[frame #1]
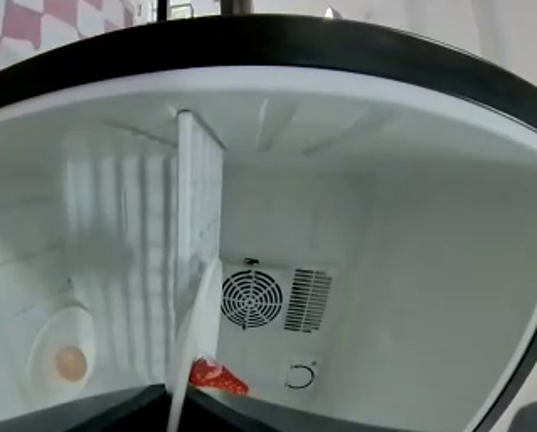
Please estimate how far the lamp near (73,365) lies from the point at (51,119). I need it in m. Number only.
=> 0.310
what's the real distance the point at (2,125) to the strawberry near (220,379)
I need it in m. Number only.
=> 0.193
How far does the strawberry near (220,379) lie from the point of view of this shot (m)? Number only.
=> 0.129
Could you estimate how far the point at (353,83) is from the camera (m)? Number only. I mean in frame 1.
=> 0.091
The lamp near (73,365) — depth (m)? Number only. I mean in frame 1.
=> 0.223
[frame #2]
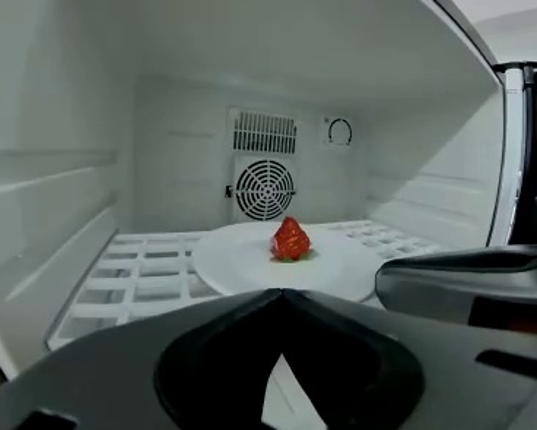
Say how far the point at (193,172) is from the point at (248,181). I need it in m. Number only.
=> 0.068
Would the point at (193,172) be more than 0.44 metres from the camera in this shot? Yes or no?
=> No
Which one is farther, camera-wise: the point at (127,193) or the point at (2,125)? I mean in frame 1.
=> point at (127,193)
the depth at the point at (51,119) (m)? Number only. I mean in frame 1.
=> 0.097
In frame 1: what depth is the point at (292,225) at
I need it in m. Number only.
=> 0.310
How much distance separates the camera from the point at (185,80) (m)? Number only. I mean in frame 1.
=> 0.088
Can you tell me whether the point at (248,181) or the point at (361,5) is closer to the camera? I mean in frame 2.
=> point at (361,5)
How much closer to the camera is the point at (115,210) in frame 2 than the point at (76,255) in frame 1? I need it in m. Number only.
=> 0.076
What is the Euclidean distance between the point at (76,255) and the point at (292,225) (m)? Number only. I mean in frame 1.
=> 0.293
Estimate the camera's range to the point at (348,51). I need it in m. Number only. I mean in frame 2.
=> 0.144
